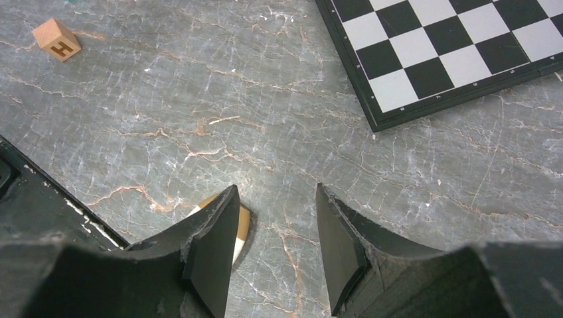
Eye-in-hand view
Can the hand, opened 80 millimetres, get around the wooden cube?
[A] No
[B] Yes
B
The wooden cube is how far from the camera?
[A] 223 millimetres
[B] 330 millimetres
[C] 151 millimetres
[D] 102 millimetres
B
